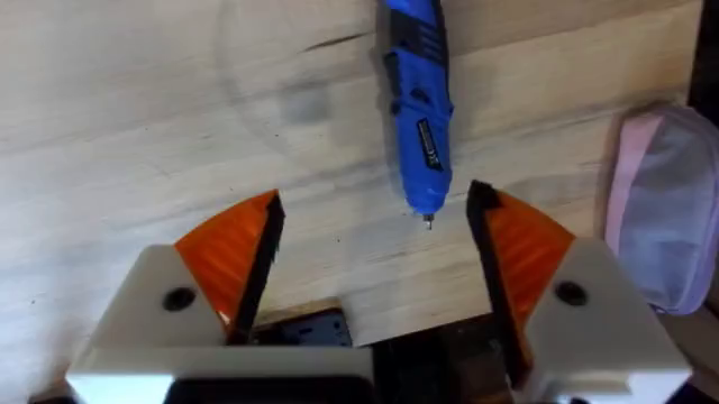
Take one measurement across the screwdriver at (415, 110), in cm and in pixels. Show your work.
Physical span ≈ 5.2 cm
Edges: (392, 113), (452, 107)
Apparent span = √((452 - 392)² + (113 - 107)²) = 60 px
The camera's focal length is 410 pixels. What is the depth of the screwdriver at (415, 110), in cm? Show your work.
Distance from the camera = focal length · physical span / apparent span = 410 · 5.2 / 60 = 35.5 cm
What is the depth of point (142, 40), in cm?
32.9
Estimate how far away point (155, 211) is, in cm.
37.7
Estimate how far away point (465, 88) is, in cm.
38.5
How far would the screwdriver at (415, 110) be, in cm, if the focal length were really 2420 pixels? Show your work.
Distance from the camera = focal length · physical span / apparent span = 2420 · 5.2 / 60 = 209.7 cm
